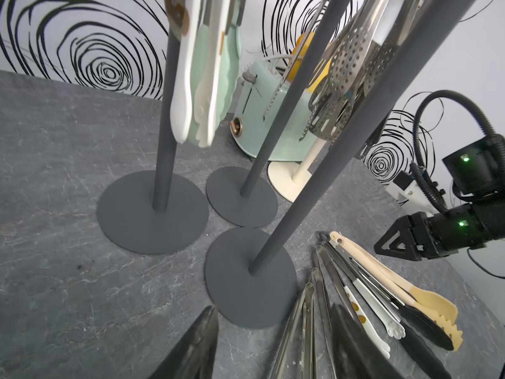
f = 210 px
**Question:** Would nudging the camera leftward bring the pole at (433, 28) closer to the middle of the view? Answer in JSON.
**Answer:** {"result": "no"}

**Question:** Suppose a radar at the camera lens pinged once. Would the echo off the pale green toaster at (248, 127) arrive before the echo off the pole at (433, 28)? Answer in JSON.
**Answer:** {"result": "no"}

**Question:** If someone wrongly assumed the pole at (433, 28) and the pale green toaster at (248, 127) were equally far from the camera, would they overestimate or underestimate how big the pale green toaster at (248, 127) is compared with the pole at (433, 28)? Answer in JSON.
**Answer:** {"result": "underestimate"}

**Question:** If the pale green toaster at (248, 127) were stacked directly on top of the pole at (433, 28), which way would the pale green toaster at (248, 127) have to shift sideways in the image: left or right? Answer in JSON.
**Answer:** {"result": "right"}

